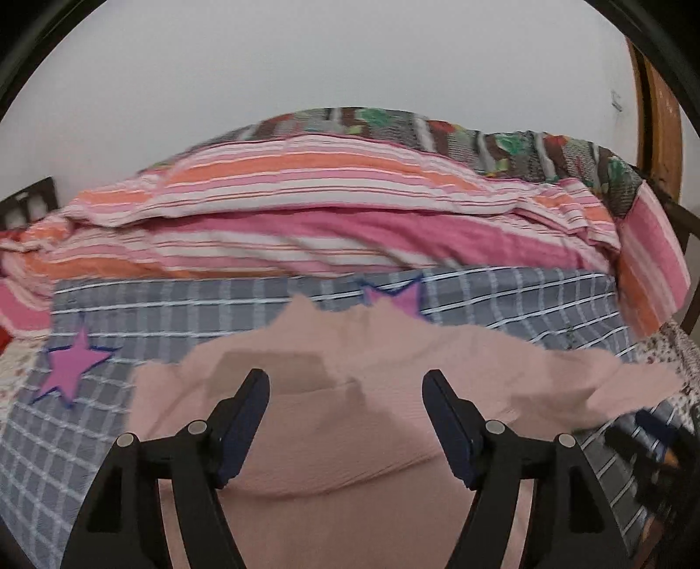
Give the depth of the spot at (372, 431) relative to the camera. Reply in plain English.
Depth: 20.4 centimetres.
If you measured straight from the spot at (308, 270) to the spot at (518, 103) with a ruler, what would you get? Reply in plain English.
About 58.8 centimetres.
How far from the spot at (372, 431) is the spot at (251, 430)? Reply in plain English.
Estimated: 14.3 centimetres.
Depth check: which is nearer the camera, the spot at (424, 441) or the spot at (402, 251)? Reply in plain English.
The spot at (424, 441), I think.
